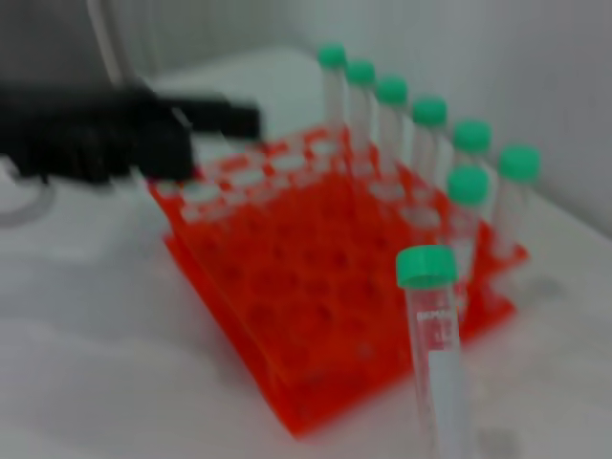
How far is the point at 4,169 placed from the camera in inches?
21.48

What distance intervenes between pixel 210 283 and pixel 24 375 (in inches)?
5.05

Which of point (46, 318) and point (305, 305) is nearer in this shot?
point (305, 305)

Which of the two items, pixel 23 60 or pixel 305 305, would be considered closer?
pixel 305 305

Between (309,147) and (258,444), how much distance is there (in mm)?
234

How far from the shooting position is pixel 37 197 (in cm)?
51.3

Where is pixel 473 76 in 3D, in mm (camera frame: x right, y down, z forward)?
(145, -139, 524)

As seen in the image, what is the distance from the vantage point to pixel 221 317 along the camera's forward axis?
1.279 feet

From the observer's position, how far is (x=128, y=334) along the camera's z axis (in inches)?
15.35

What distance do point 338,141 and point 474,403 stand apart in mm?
224

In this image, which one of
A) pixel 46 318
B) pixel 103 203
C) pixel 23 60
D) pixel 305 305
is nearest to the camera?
pixel 305 305

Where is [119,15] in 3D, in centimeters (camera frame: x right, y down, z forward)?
(-42.5, -47.3, 128.4)

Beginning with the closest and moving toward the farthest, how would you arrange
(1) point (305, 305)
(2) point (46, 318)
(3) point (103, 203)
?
(1) point (305, 305)
(2) point (46, 318)
(3) point (103, 203)

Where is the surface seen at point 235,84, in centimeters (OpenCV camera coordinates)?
(-8.9, -17.0, 67.4)

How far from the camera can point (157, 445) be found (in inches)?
12.86

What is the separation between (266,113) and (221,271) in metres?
0.303

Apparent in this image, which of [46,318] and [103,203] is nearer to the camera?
[46,318]

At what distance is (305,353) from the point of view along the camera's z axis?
309mm

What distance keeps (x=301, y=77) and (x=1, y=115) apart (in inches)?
17.47

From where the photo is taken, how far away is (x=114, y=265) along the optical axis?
0.443 metres

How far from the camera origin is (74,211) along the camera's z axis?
0.495 m

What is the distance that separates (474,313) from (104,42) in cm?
129.7

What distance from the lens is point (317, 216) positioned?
0.402 m
